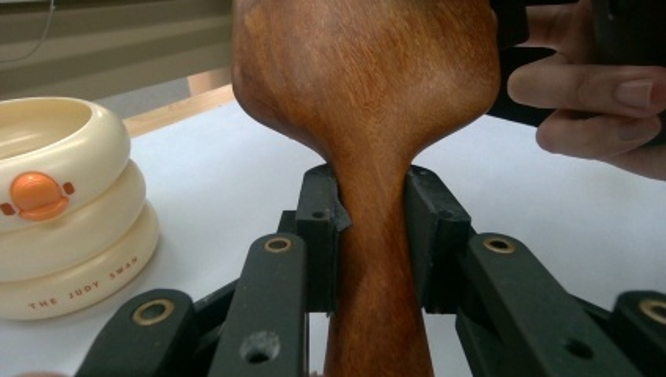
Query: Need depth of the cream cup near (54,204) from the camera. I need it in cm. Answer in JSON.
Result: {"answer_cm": 15.5}
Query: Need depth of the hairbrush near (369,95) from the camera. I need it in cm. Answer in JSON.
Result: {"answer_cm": 8.4}
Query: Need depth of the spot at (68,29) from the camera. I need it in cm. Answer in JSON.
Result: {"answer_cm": 118.1}
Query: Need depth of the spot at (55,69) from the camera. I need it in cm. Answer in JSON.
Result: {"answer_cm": 119.5}
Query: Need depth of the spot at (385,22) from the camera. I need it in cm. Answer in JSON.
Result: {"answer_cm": 8.8}
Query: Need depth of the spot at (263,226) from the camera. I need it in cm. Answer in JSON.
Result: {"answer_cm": 26.3}
